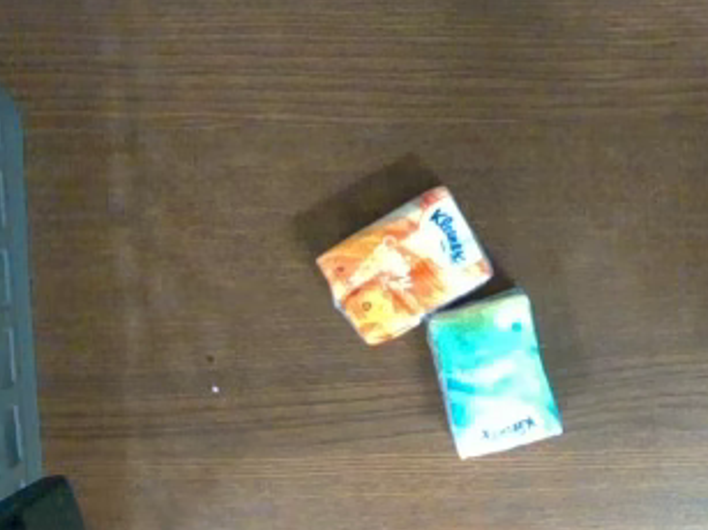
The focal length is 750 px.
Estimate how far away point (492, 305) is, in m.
0.37
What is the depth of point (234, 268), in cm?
39.4
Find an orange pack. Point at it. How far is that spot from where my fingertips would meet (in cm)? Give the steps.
Where the fingertips would meet: at (451, 515), depth ≈ 9.5 cm
Orange pack: at (407, 263), depth ≈ 37.3 cm
Forward = object depth - fingertip depth = 37.3 - 9.5 = 27.8 cm
Right of the fingertips ≈ -2.5 cm
Down from the fingertips ≈ -2.7 cm
Straight-line distance = √(forward² + right² + down²) = √(27.8² + (-2.5)² + (-2.7)²) = 28.0 cm
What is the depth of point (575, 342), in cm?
40.1
